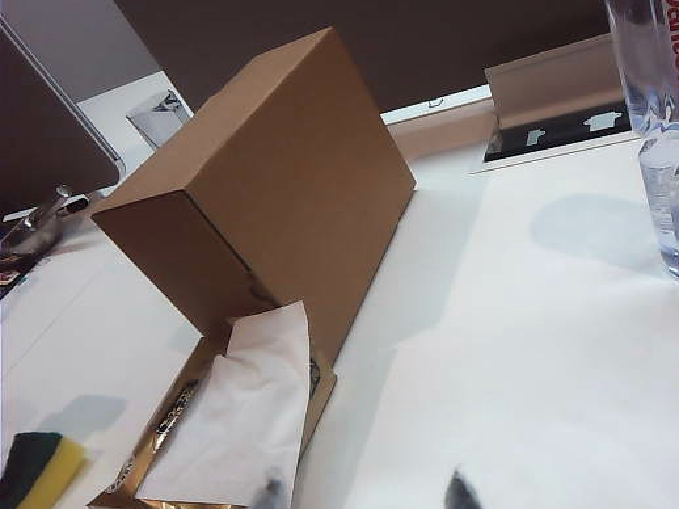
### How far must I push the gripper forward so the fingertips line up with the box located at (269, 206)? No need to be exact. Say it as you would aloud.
Thirty centimetres.

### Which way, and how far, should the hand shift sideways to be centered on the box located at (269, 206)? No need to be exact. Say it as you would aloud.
Left ten centimetres.

